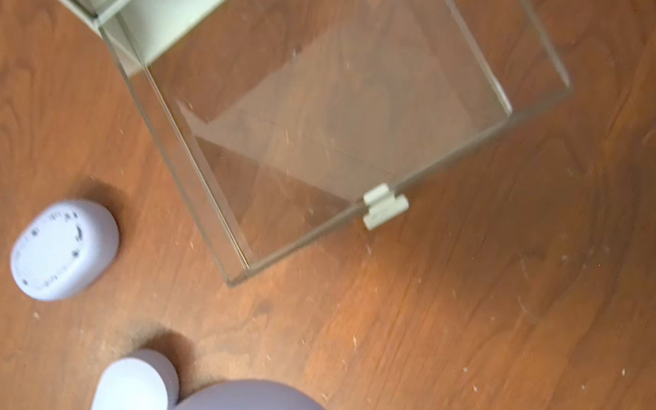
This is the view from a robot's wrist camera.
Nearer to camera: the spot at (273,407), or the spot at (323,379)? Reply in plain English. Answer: The spot at (273,407).
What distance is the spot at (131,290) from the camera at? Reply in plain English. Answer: Maybe 0.206 m.
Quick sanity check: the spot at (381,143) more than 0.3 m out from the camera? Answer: No.
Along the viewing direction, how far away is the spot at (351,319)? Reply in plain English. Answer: 0.210 m or so.
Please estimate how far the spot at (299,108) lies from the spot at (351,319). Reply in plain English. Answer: I get 0.105 m.
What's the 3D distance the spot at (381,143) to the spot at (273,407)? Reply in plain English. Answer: That's roughly 0.153 m.
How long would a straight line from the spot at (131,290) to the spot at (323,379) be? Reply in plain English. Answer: Somewhere around 0.114 m.
